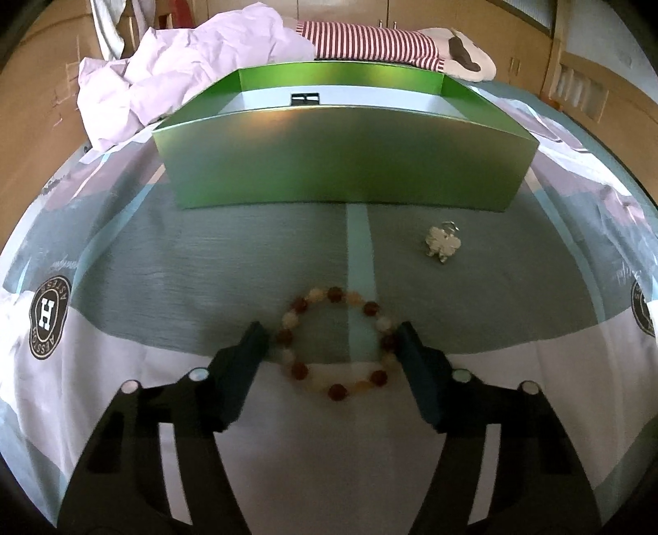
Looking at the green box at (341, 161) and the spot at (224, 361), what sits nearer the lens is the spot at (224, 361).
Measured from the camera, the pale clover-shaped charm at (442, 243) is 5.6 inches away.
The distance between the camera and the spot at (314, 322) comes out to 4.8 inches.
Of the pair the spot at (349, 43) and the spot at (335, 163), the one farther out is the spot at (349, 43).
For the spot at (277, 234) versus the spot at (409, 61), closer to the camera is the spot at (277, 234).
In this image, the depth of the spot at (141, 338) is roughly 4.3 inches.
Going straight from the spot at (335, 163) to the spot at (349, 43) covers 32.6 inches.
